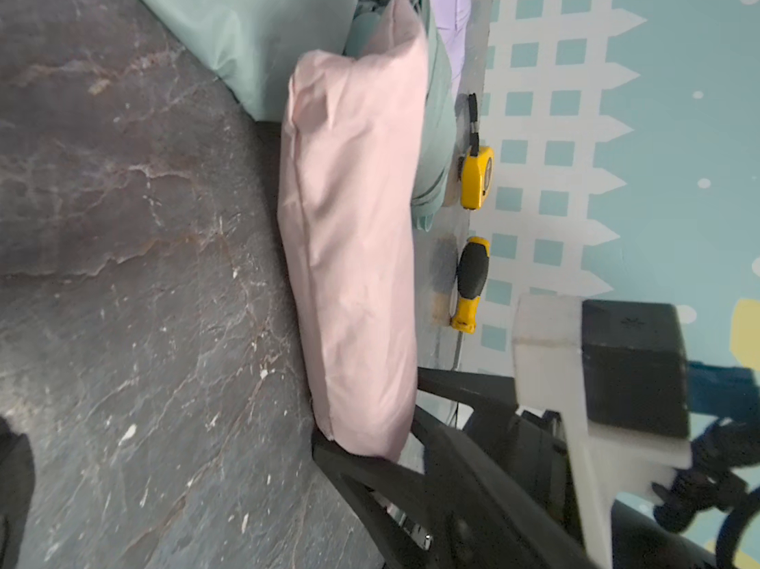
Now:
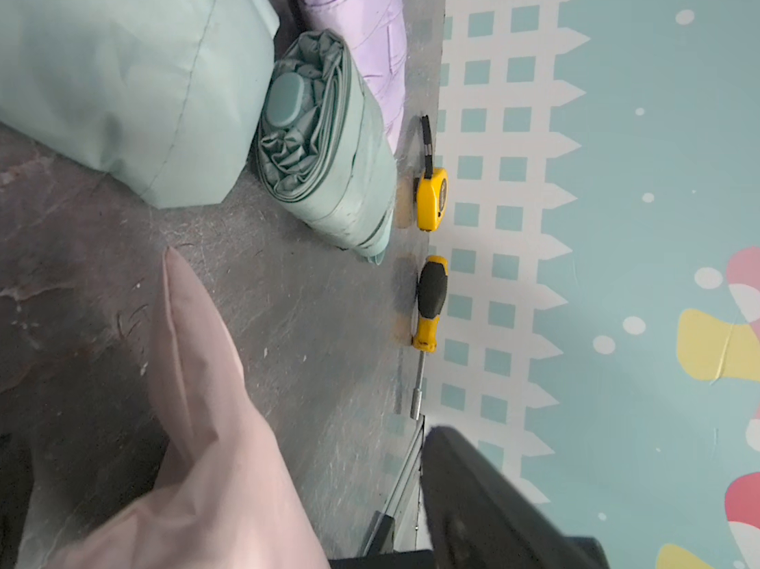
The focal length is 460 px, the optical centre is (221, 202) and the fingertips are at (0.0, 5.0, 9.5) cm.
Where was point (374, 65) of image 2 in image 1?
[443, 18]
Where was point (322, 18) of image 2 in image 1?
out of view
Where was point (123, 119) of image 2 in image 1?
[238, 25]
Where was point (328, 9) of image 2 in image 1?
out of view
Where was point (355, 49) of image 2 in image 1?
out of view
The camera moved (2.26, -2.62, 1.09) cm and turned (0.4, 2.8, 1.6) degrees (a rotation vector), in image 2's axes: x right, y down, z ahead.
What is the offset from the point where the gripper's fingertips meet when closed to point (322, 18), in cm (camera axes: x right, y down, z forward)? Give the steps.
Same point in image 1: out of view, so can't triangulate
Depth ≈ 20.7 cm
Right of the camera ≈ 4.5 cm
Down from the camera ≈ -7.8 cm
Offset = (right, down, depth) - fingertips = (4.5, -7.8, 20.7) - (0.0, 5.0, 9.5) = (4.5, -12.8, 11.2) cm
Between the fingers? no
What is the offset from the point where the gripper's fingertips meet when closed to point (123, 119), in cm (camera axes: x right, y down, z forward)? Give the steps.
Same point in image 1: (238, 25)
Lens distortion: small
Without the rotation = (238, 25) rotated by (-0.4, -2.8, -1.6) degrees = (211, 29)
Parallax in y = 29 - 119 = -90 px
Pixels from centre = 29 - 202 = -173 px
Depth = (focal length × move down - pixels from centre × move ahead) / parallax = (460 × (-2.62) - (-173) × 1.09) / (-90) = (-1205.2 - (-188.57)) / (-90) = -1016.63 / (-90) = 11.3 cm
Right of the camera = (x - centre x) × depth / focal length = (123 - 221) × 11.3 / 460 = -2.4 cm
Down from the camera = (y - centre y) × depth / focal length = (119 - 202) × 11.3 / 460 = -2.0 cm
Offset = (right, down, depth) - fingertips = (-2.4, -2.0, 11.3) - (0.0, 5.0, 9.5) = (-2.4, -7.0, 1.8) cm
Between the fingers? no
